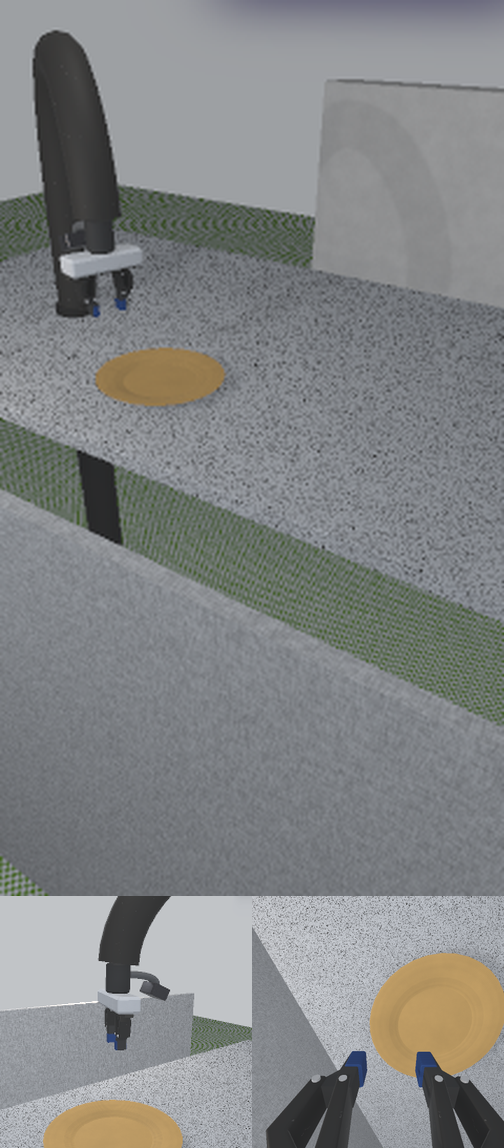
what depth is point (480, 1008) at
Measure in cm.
~21.5 centimeters
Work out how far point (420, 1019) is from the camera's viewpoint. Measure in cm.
~24.1 centimeters
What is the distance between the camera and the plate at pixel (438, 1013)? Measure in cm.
~23.2 centimeters
